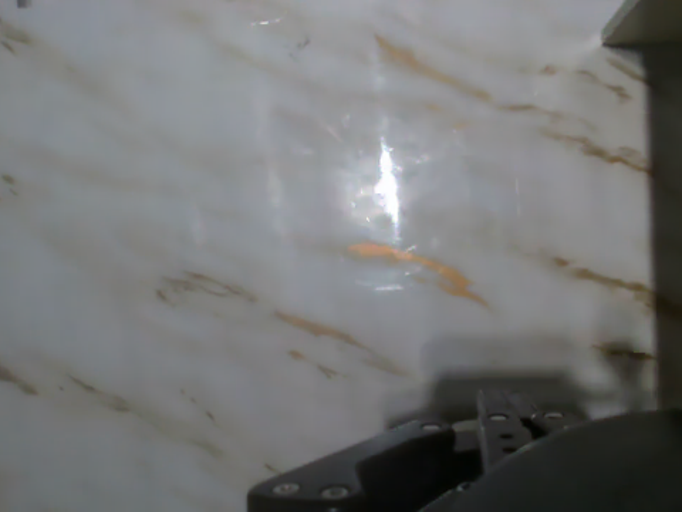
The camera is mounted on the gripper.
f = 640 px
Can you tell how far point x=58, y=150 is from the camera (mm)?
~500 mm
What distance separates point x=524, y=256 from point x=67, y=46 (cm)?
~37.6 cm
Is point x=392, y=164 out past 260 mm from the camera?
yep
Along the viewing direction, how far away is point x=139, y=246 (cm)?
~49.2 cm
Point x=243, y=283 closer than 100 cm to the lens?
yep
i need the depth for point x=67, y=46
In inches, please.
~19.8 in
